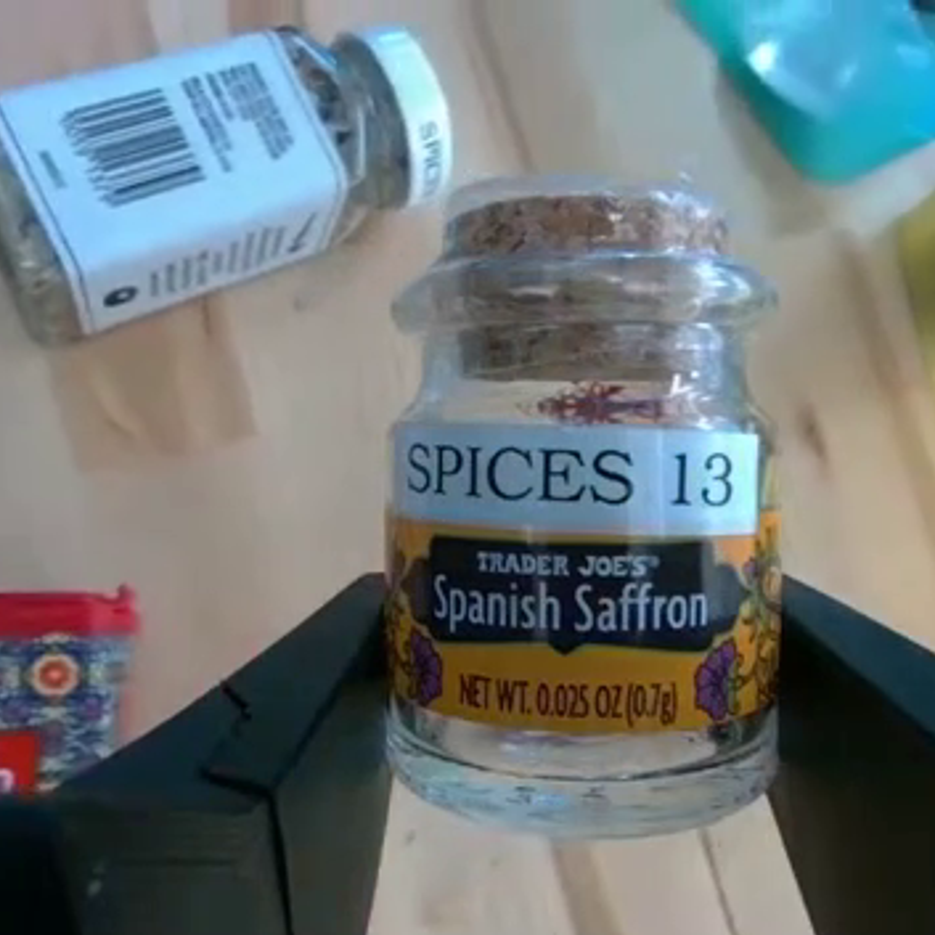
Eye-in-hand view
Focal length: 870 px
<question>To make space for a caption beside the jar seen at (x=586, y=584), away from the label seen at (x=173, y=149), should the image be padded on the left or right edge?</question>
<answer>right</answer>
<question>In a mirror-image copy of this photo, is the jar seen at (x=586, y=584) to the left or right of the label seen at (x=173, y=149)?</question>
<answer>left</answer>
<question>If two balls were rolled at equal speed straight from the camera, one to the jar seen at (x=586, y=584) and one to the label seen at (x=173, y=149), which object would be hit later, the jar seen at (x=586, y=584) or the label seen at (x=173, y=149)?</question>
<answer>the label</answer>
<question>Measuring in pixels up from the bottom edge of the photo, is the label seen at (x=173, y=149) at a greater height than the jar seen at (x=586, y=584)?</question>
<answer>yes</answer>
<question>If the photo were read like a map with north at the top, which of the jar seen at (x=586, y=584) or the label seen at (x=173, y=149) would be further north?</question>
<answer>the label</answer>
